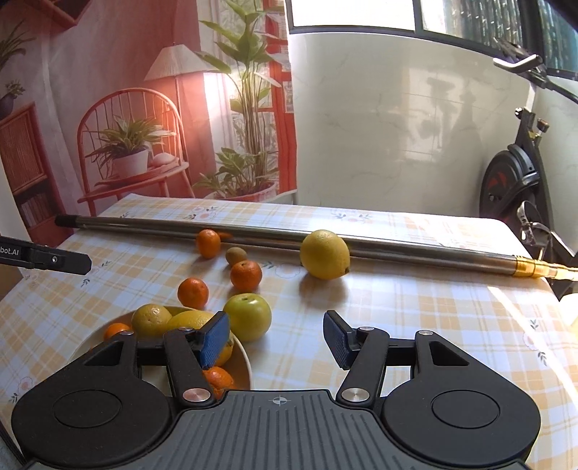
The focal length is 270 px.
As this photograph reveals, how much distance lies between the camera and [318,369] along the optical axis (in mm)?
227

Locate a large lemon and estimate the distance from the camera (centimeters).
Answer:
(188,319), 21.2 centimeters

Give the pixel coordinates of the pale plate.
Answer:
(242,355)

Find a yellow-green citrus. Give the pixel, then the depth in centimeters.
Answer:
[151,319], 22.8 centimeters

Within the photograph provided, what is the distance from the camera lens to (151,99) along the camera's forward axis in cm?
78.3

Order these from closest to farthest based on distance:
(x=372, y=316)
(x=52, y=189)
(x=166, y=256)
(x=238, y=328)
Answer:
(x=238, y=328) < (x=372, y=316) < (x=166, y=256) < (x=52, y=189)

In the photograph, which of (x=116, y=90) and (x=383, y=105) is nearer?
(x=116, y=90)

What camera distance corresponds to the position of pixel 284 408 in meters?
0.05

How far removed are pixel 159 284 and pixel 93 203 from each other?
2.591 ft

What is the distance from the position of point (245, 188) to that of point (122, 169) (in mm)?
530

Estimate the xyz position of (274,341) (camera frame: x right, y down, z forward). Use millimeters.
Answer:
(-2, 87, 258)

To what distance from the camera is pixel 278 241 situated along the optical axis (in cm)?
37.1

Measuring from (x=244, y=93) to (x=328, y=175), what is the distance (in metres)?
0.65

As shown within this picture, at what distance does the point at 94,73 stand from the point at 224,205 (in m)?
0.76

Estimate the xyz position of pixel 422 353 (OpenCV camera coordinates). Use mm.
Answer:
(46, 32, 72)

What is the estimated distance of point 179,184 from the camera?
3.302 feet

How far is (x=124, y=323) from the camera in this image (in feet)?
0.83

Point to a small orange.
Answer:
[115,331]

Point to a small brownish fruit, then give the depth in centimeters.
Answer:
(236, 256), 35.0 centimeters

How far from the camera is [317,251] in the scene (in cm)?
30.1

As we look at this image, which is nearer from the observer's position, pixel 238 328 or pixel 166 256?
pixel 238 328

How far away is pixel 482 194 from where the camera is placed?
1.03 m

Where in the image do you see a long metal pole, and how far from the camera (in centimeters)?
(397, 249), 32.5 centimeters
